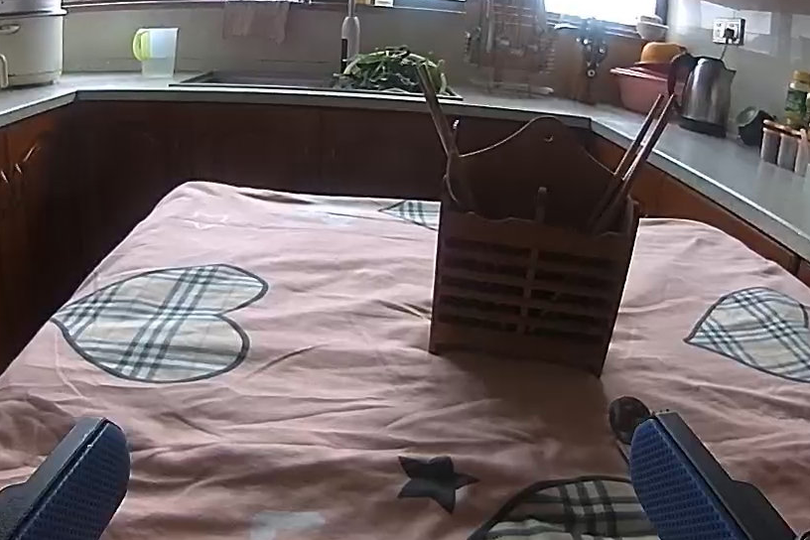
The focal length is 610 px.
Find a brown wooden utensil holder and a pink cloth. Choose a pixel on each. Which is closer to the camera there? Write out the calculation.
Brown wooden utensil holder: at (521, 287), depth ~ 44.7 cm
Pink cloth: at (267, 475), depth ~ 32.1 cm
Compare the depths: 32.1 < 44.7
Closer to the camera: pink cloth
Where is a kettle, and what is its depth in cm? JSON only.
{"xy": [703, 85], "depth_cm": 153.9}
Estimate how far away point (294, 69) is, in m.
2.028
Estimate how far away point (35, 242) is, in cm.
140.9
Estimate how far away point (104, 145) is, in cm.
158.3
